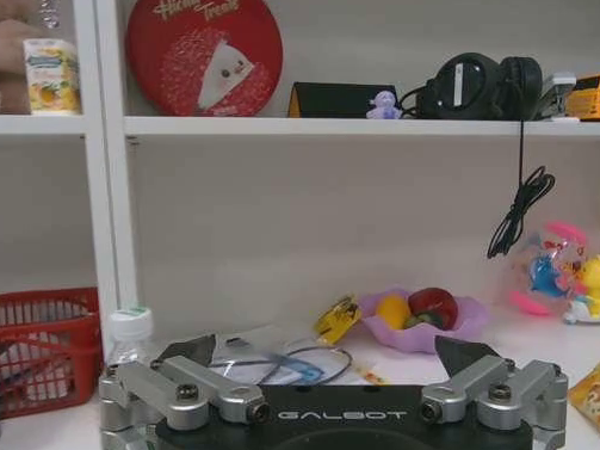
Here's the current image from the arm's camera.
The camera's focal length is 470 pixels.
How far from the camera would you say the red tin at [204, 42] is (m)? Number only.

0.651

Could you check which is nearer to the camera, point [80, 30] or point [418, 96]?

point [80, 30]

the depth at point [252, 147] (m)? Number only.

0.758

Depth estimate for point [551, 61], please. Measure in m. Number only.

0.919

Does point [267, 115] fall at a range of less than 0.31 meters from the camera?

No.

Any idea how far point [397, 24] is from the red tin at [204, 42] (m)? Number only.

0.354

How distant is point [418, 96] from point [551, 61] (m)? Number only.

0.378

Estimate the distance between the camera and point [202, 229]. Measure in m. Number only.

0.754

